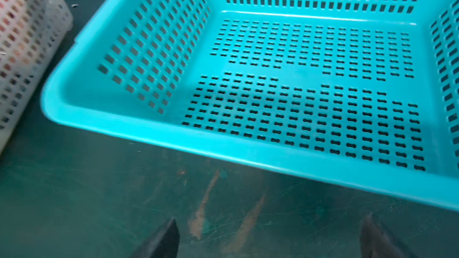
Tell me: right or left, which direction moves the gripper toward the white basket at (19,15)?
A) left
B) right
A
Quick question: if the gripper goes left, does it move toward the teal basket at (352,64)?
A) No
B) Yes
A
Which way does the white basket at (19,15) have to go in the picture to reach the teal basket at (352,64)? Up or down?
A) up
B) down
B
